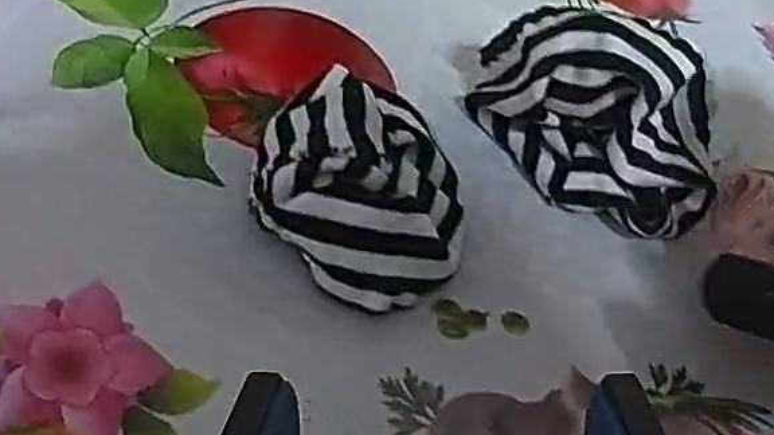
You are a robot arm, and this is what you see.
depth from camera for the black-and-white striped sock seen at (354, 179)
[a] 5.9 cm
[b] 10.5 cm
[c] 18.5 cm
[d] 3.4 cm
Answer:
c
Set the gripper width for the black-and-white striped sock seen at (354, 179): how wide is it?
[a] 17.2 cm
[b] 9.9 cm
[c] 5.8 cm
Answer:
c
